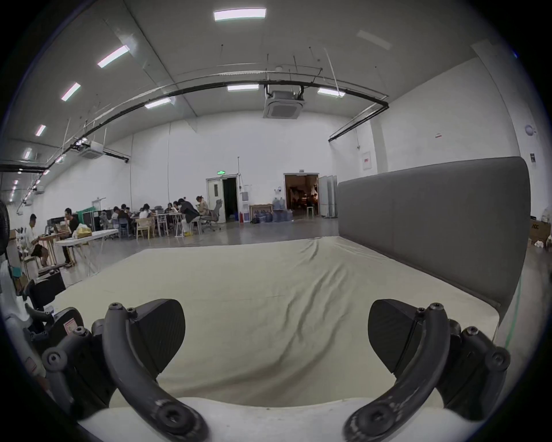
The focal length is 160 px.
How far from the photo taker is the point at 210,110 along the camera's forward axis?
6.001 metres

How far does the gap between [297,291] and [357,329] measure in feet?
0.982

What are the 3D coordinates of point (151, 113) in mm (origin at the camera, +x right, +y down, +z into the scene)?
(-5521, -4764, 4802)

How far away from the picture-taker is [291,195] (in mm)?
7839

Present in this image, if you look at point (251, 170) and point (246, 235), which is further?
point (251, 170)

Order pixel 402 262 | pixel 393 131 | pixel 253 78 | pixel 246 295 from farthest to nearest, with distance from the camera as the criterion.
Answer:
pixel 393 131
pixel 253 78
pixel 402 262
pixel 246 295

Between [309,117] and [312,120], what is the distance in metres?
0.195

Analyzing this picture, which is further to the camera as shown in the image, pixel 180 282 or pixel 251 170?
pixel 251 170

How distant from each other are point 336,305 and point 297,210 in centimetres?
783.2

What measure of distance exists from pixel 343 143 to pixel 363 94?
168.64 inches

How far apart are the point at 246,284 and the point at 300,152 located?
7451 mm

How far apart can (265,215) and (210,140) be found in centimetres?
431.0

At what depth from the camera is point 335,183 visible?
649.9 centimetres

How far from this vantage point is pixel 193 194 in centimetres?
669.1

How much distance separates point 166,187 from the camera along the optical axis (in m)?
6.438

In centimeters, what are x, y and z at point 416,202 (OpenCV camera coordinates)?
(66.6, -8.8, 58.7)

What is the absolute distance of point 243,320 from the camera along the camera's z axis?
1.502ft

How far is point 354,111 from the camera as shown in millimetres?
6432

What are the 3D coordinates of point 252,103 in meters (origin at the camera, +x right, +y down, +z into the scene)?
(-1.031, -5.176, 5.955)

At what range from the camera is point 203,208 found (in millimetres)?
5246

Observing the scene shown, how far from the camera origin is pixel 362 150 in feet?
23.709

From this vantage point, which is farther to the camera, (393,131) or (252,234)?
(393,131)

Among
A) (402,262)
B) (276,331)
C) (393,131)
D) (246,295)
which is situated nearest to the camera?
(276,331)
